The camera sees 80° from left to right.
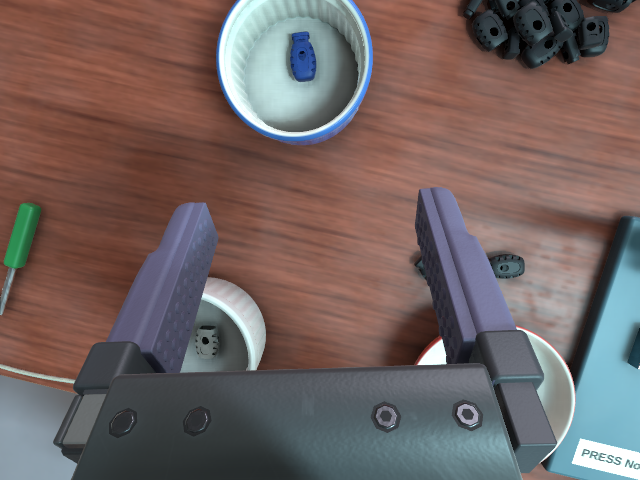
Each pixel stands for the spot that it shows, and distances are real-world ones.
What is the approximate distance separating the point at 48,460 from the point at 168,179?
1.067 m

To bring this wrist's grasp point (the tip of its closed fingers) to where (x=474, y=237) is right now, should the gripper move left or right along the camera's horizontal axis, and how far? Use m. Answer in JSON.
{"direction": "right", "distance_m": 0.044}

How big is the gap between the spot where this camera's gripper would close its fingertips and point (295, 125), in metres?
0.146

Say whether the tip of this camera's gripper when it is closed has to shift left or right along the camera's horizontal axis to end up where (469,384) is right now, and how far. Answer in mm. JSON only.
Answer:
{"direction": "right", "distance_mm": 28}

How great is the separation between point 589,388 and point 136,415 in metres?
0.305

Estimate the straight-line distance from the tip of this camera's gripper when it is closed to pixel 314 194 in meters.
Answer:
0.144

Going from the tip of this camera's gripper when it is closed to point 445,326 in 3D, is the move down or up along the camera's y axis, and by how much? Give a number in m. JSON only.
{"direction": "down", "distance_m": 0.031}

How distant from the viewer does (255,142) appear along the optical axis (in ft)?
0.885

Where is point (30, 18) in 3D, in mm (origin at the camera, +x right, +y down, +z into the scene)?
(-202, -155, 268)

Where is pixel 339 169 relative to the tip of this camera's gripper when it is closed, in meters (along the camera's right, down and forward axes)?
(0.016, -0.041, 0.138)

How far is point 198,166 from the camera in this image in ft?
0.900

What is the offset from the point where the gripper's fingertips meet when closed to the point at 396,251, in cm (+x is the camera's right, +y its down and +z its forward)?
(5.7, 1.7, 14.4)

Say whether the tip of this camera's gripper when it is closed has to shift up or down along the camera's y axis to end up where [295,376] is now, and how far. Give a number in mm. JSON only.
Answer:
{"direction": "down", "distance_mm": 33}

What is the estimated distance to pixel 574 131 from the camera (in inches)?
10.07

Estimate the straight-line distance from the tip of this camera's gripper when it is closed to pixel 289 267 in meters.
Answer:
0.154

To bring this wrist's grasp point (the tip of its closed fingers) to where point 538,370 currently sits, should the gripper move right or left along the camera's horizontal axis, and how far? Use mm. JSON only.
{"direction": "right", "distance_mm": 45}

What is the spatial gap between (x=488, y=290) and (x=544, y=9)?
9.30 inches

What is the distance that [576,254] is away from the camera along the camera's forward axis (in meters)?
0.266

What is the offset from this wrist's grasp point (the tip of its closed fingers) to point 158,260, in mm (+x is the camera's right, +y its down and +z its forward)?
(-43, 15, -23)

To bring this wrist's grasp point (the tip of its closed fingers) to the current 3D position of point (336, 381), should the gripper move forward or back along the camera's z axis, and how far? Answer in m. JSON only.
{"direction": "back", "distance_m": 0.063}
